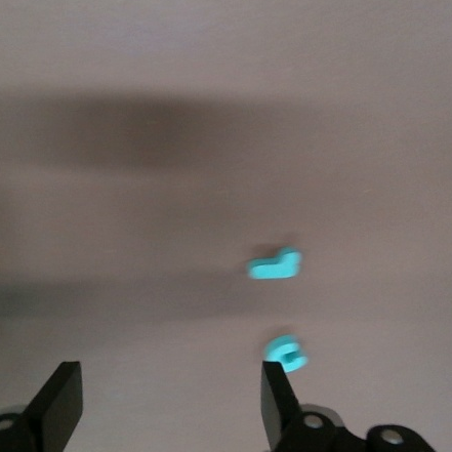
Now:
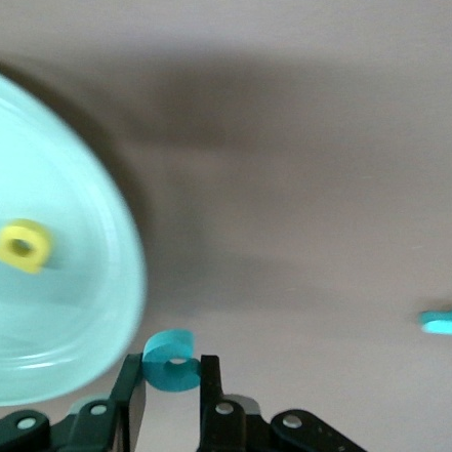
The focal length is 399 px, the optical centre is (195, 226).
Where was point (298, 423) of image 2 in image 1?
on the gripper
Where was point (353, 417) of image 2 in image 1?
[218, 384]
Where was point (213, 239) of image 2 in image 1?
[16, 206]
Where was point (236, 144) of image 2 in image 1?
[9, 100]
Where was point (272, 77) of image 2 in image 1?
[24, 27]
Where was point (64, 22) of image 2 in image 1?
out of view
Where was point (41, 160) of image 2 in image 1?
out of view
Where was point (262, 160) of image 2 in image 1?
[41, 116]
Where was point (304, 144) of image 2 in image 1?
[78, 94]
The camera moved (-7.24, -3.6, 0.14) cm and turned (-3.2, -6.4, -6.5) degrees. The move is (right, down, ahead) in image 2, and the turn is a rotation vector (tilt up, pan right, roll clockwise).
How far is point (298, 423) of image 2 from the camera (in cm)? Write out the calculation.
Same point in image 1: it moves with the camera, so can't triangulate
Estimated depth ≈ 10.7 cm
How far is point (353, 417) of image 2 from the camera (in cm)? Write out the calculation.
Same point in image 1: (218, 384)
Lens distortion: small
Corrected for the turn = (218, 384) rotated by (3.2, 6.4, 6.5) degrees = (245, 364)
Shift in x = 245 - 353 = -108 px
Pixels from centre = 245 - 195 = 50 px
Depth = (focal length · move right - pixels from centre · move ahead) / shift = (399 · (-7.24) - 50 · 0.14) / (-108) = (-2888.76 - 7) / (-108) = -2895.76 / (-108) = 26.8 cm
